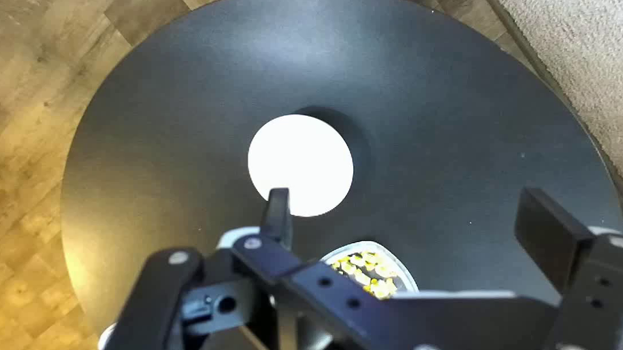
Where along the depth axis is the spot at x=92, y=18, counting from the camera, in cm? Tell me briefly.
The spot at x=92, y=18 lies at roughly 152.0 centimetres from the camera.

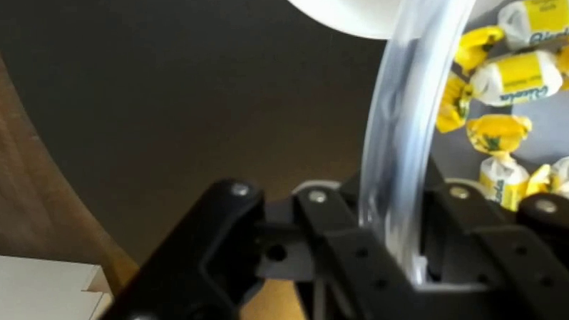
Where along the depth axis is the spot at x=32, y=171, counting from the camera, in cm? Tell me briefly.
The spot at x=32, y=171 lies at roughly 158.1 centimetres from the camera.

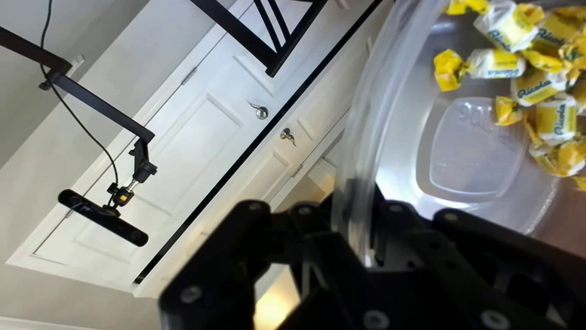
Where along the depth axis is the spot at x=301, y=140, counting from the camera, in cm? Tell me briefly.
The spot at x=301, y=140 lies at roughly 172.3 centimetres from the camera.

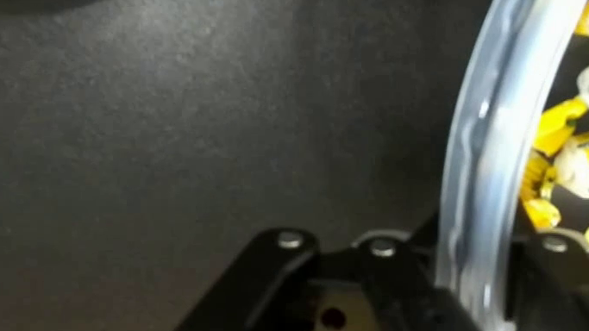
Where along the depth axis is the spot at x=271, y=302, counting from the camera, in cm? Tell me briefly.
The spot at x=271, y=302 lies at roughly 11.0 centimetres from the camera.

